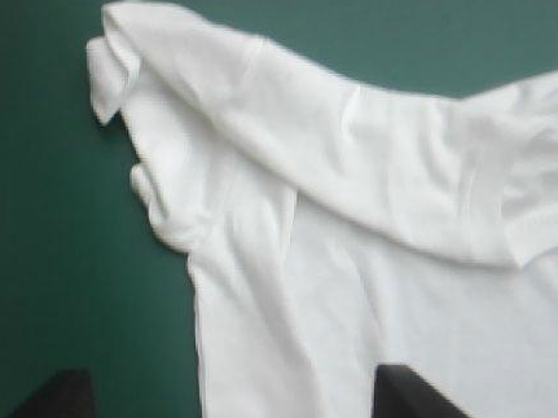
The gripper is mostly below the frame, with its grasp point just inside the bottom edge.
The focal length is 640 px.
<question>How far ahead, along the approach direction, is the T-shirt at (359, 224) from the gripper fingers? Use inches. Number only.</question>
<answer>10.7</answer>
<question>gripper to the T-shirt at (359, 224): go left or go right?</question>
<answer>right</answer>
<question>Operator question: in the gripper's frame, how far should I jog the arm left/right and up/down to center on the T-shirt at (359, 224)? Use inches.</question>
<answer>right by 3.2, then down by 2.2</answer>
